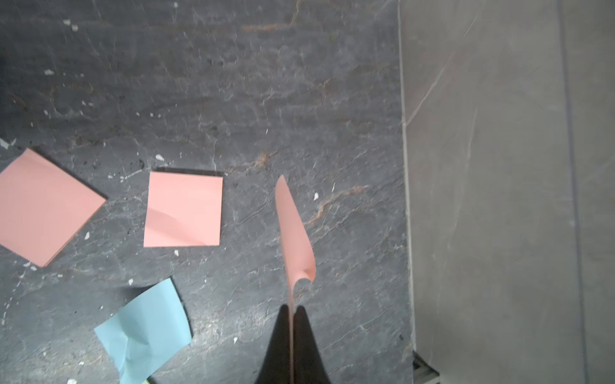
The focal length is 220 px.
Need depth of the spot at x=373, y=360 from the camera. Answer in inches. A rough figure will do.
14 in

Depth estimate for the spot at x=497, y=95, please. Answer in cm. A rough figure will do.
33 cm

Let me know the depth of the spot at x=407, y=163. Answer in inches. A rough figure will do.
18 in

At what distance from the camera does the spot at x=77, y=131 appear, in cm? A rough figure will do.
22 cm

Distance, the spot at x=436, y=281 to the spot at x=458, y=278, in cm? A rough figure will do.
4 cm

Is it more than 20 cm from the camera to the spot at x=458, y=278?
yes

